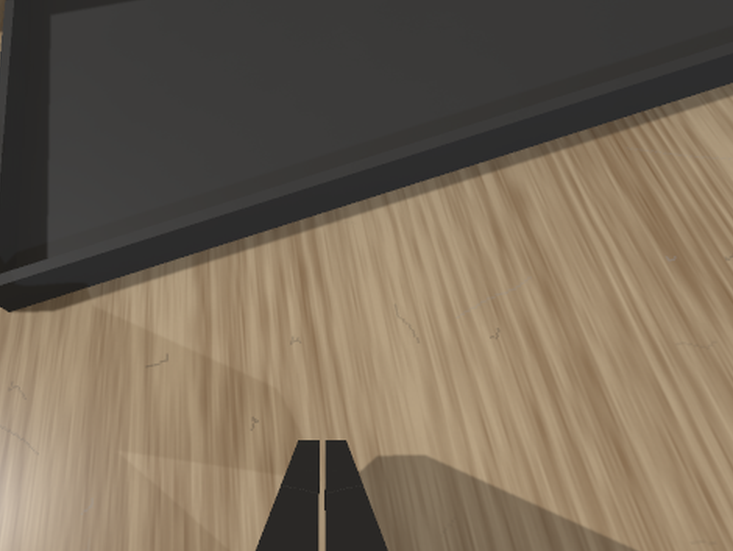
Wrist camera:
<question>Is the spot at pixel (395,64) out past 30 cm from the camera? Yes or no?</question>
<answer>No.</answer>
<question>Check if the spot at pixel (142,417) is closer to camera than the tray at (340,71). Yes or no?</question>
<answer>Yes.</answer>
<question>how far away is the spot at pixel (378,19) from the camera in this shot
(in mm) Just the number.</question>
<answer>166</answer>
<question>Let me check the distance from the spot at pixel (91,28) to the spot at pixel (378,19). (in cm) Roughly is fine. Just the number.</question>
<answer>11</answer>
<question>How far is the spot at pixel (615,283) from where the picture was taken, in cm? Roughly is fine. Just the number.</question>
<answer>11</answer>
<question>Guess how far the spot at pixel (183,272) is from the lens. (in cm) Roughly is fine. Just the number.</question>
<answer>13</answer>
